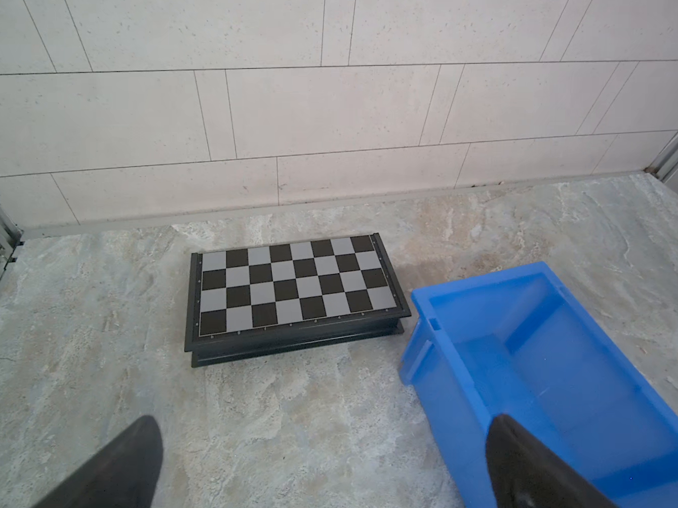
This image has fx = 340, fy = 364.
the black-and-grey checkerboard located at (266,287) forward separation from the gripper tips along the gripper's axis: 26.1 cm
TCP to the chessboard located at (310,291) along tool axis: 25.8 cm
side shift to align with the chessboard: Left: 2.1 cm
lateral move to align with the black-and-grey checkerboard: Left: 7.2 cm
